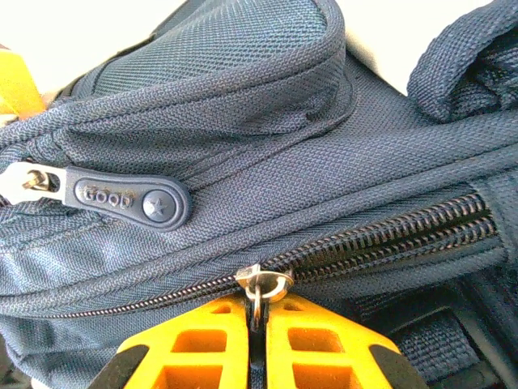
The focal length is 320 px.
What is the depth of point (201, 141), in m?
0.080
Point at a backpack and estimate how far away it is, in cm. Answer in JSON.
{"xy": [348, 184], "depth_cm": 7.6}
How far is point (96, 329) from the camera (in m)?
0.098
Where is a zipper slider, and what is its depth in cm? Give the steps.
Position in the image: (263, 285)
Opposite edges: (249, 298), (293, 283)
Size in the image = sqrt((293 - 249)^2 + (298 - 283)^2) = 46 px
Actual size: about 1.2 cm
Depth = focal length * actual size / size in the image = 320 * 1.2 / 46 = 8.3 cm
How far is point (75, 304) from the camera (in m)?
0.089
